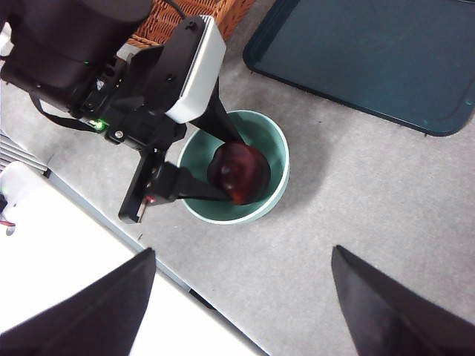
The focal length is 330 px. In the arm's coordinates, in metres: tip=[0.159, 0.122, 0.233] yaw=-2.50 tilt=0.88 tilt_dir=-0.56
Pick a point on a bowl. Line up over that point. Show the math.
Bowl: at (276, 148)
Spot straight below the gripper: (335, 301)
Gap right in the picture: about -0.039 m
Gap up in the picture: about 0.147 m
Picture right, in the arm's axes = (cos(yaw), sin(yaw)) = (cos(-2.50), sin(-2.50)) = (-0.801, -0.598)
Picture up, in the arm's axes = (-sin(yaw), cos(yaw)) = (0.598, -0.801)
Move = gap right * picture right + gap up * picture up = -0.039 * (-0.801, -0.598) + 0.147 * (0.598, -0.801) = (0.119, -0.094) m
New position = tip + move = (0.159, 0.122) + (0.119, -0.094) = (0.278, 0.028) m
Distance to move = sqrt(0.119^2 + (-0.094)^2) = 0.152 m
Lined up to begin with (within 0.02 m)? 0.152 >= 0.02, so no
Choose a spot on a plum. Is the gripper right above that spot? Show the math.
Plum: at (239, 173)
Spot straight below the gripper: (335, 301)
Gap right in the picture: about -0.069 m
Gap up in the picture: about 0.111 m
Picture right, in the arm's axes = (cos(yaw), sin(yaw)) = (cos(-2.50), sin(-2.50)) = (-0.801, -0.598)
Picture up, in the arm's axes = (-sin(yaw), cos(yaw)) = (0.598, -0.801)
Move = gap right * picture right + gap up * picture up = -0.069 * (-0.801, -0.598) + 0.111 * (0.598, -0.801) = (0.122, -0.048) m
New position = tip + move = (0.159, 0.122) + (0.122, -0.048) = (0.281, 0.074) m
Distance to move = sqrt(0.122^2 + (-0.048)^2) = 0.131 m
Lined up (within 0.02 m)? 0.131 >= 0.02, so no
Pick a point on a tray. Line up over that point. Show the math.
Tray: at (371, 52)
Spot straight below the gripper: (335, 301)
Gap right in the picture: about 0.067 m
Gap up in the picture: about 0.257 m
Picture right, in the arm's axes = (cos(yaw), sin(yaw)) = (cos(-2.50), sin(-2.50)) = (-0.801, -0.598)
Picture up, in the arm's axes = (-sin(yaw), cos(yaw)) = (0.598, -0.801)
Move = gap right * picture right + gap up * picture up = 0.067 * (-0.801, -0.598) + 0.257 * (0.598, -0.801) = (0.100, -0.246) m
New position = tip + move = (0.159, 0.122) + (0.100, -0.246) = (0.259, -0.124) m
Distance to move = sqrt(0.100^2 + (-0.246)^2) = 0.266 m
Lined up to begin with (within 0.02 m)? 0.266 >= 0.02, so no
